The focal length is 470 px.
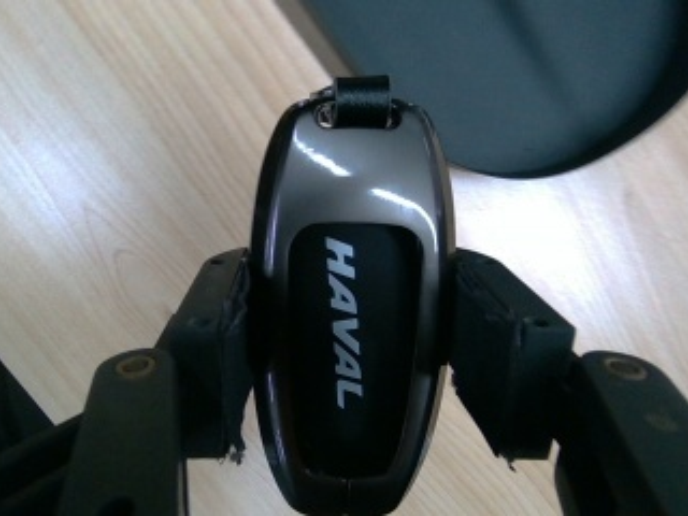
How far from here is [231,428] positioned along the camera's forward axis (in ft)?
0.257

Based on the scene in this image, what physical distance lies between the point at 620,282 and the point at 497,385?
21.2 cm

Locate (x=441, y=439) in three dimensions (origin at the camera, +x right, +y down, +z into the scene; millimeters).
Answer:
(55, 104, 272)

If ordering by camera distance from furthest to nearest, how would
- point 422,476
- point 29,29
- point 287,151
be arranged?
point 422,476
point 29,29
point 287,151

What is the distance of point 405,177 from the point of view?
0.291 feet

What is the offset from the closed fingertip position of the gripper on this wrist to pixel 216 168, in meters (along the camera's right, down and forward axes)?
(-0.066, -0.053, 0.125)

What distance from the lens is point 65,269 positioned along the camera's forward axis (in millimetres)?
247

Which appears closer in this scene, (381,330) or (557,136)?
(381,330)

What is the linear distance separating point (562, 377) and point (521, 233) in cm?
18.5

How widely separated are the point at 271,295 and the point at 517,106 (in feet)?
0.631

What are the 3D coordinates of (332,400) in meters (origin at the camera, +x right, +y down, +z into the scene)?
(-0.003, 0.029, 0.095)

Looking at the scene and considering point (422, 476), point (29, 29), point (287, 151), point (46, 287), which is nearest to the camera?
point (287, 151)

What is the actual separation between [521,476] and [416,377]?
22.8 cm

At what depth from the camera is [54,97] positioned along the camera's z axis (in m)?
0.229

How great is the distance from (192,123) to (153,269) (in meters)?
0.081

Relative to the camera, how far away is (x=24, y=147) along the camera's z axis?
234mm

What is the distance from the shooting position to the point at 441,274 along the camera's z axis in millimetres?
92

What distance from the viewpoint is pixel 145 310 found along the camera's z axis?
0.829 ft

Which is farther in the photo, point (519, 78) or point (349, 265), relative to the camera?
point (519, 78)

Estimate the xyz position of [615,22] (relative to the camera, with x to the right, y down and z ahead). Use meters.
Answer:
(0.127, -0.110, 0.228)

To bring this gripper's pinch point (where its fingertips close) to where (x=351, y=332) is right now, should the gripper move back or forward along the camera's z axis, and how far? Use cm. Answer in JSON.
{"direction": "back", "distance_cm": 2.1}

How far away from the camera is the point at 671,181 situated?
24.5 centimetres

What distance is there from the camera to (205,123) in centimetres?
23.3

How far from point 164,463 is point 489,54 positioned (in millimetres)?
234

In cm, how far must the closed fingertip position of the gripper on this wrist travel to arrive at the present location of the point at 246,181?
14.4

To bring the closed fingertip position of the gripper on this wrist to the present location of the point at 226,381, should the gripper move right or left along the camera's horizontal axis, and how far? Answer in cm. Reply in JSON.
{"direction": "left", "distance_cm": 1.9}
